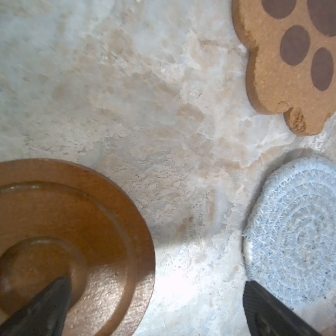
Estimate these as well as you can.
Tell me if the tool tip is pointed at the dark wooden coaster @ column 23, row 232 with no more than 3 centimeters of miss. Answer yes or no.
no
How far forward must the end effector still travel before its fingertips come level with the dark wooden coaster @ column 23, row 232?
0.006 meters
